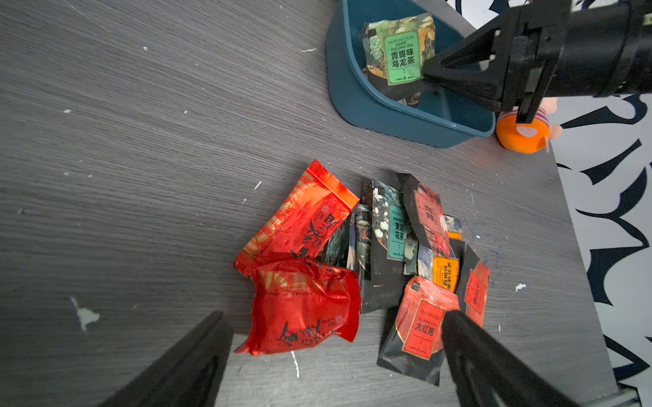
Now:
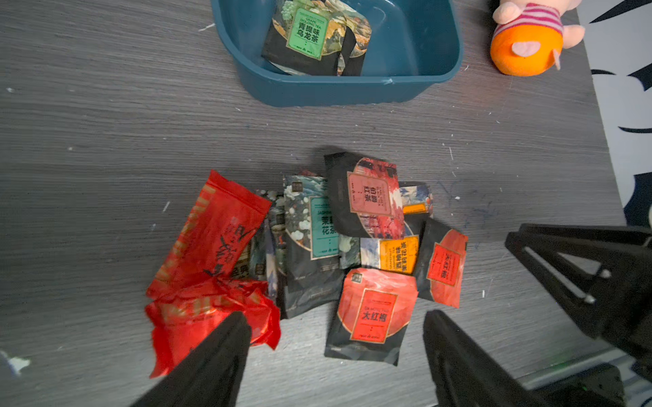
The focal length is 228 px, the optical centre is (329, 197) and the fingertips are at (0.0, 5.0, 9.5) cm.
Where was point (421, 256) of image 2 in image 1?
[461, 278]
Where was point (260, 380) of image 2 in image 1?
[320, 382]
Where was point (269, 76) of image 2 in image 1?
[377, 94]
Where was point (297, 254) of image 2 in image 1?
[377, 250]
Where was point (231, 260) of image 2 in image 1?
[318, 245]
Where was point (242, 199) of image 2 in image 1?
[334, 191]
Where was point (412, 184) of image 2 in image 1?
[446, 216]
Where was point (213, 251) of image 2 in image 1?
[302, 234]
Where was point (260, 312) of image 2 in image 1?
[342, 300]
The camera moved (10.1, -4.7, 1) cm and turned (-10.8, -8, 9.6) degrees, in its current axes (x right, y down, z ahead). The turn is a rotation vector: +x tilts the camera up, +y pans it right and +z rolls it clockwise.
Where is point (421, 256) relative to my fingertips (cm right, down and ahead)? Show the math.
Match in image 1: (461, 278)
Lens distortion: small
With the camera's turn undone = (461, 278) rotated by (10.8, 8, -9.6) degrees = (510, 211)
Disparity in x = 510 − 421 = 89 px
Pixels from centre = 510 − 329 = 181 px
Depth = (focal length × move right − pixels from centre × move ahead) ÷ disparity = (228 × 10.1 − 181 × 1) ÷ 89 = (2302.8 − 181) ÷ 89 = 2121.8 ÷ 89 = 23.8 cm
Right of the camera ≈ 9.5 cm
Down from the camera ≈ 5.7 cm
Offset = (right, down, depth) − fingertips = (9.5, 5.7, 23.8) − (0.0, 5.0, 9.5) = (9.5, 0.7, 14.3) cm
Between the fingers? no
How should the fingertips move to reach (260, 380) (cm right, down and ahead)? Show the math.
Match in image 1: (320, 382)
Lens distortion: small
With the camera's turn undone = (320, 382) rotated by (10.8, 8, -9.6) degrees = (375, 318)
Disparity in x = 375 − 260 = 115 px
Pixels from centre = 375 − 329 = 46 px
Depth = (focal length × move right − pixels from centre × move ahead) ÷ disparity = (228 × 10.1 − 46 × 1) ÷ 115 = (2302.8 − 46) ÷ 115 = 2256.8 ÷ 115 = 19.6 cm
Right of the camera ≈ -5.9 cm
Down from the camera ≈ 14.8 cm
Offset = (right, down, depth) − fingertips = (-5.9, 14.8, 19.6) − (0.0, 5.0, 9.5) = (-5.9, 9.8, 10.1) cm
Between the fingers? no
